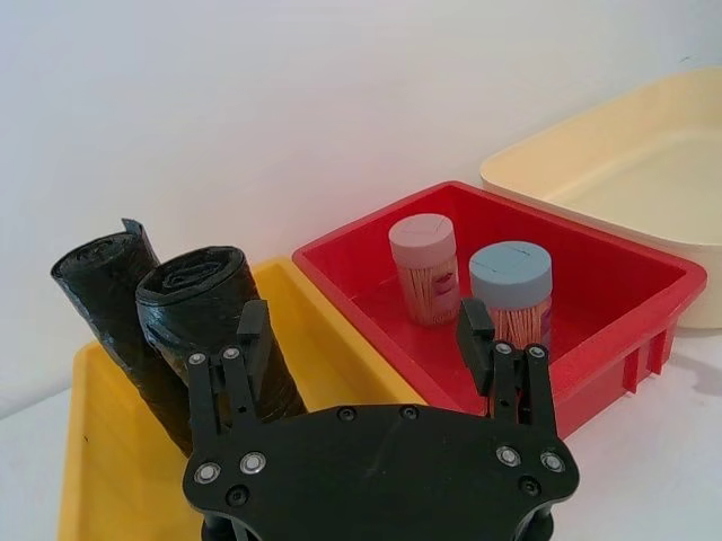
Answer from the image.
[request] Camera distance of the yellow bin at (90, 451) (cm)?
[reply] 24.6cm
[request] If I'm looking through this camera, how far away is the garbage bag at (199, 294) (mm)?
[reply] 174mm
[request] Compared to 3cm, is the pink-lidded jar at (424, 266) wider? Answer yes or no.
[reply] Yes
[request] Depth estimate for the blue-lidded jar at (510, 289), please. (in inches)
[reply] 10.1in
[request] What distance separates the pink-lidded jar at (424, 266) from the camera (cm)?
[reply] 32.6cm
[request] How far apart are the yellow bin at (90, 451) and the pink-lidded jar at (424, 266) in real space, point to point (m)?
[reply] 0.237m
